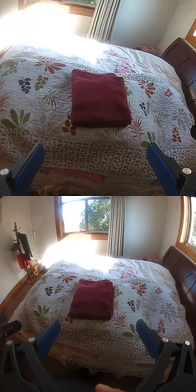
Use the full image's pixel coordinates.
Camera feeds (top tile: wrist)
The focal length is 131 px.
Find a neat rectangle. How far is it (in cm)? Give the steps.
Location: (99, 100)
Edges: (71, 98), (126, 98)
Size in the image = 126 − 71 = 55 px
True size ≈ 23.2 cm
Distance from the camera = focal length × true size / size in the image = 131 × 23.2 / 55 = 55.3 cm
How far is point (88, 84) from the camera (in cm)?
57.1
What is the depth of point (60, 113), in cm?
52.7
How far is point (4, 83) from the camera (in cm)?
49.2
